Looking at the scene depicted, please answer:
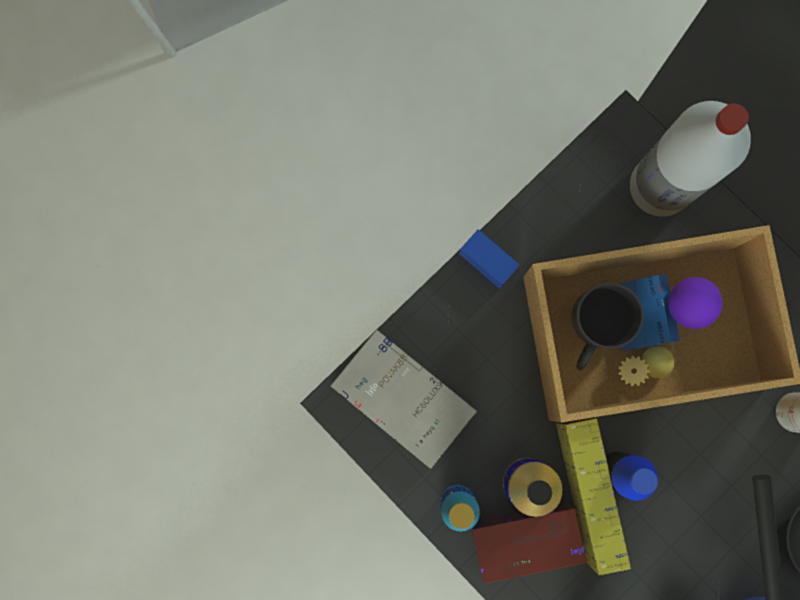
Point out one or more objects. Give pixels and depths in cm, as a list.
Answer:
- bottle [691, 157]: 104.4 cm
- gear [630, 375]: 121.8 cm

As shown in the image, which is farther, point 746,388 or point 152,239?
point 152,239

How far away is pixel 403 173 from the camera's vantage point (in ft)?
6.462

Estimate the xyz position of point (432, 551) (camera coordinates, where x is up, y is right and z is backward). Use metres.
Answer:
(-0.513, 0.066, -1.881)

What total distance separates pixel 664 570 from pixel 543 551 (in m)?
0.187

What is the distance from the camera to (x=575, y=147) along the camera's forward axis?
1.299 m

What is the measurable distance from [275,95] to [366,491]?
0.867m

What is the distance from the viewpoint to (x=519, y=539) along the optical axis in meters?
1.172

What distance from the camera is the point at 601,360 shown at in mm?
1262

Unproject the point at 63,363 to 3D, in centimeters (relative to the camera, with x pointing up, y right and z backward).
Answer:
(-13.4, -71.1, -194.9)

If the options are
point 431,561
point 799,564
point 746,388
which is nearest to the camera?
point 746,388

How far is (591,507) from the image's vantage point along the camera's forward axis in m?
1.155

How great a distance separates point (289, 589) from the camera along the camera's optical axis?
1882 millimetres

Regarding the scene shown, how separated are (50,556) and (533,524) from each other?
117.9cm

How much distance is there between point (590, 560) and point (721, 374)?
0.309 meters

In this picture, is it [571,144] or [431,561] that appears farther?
[431,561]

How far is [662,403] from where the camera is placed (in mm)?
1137

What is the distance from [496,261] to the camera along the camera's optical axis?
123.8 centimetres
